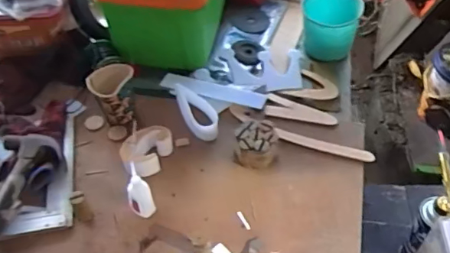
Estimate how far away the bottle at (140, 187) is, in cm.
75.7
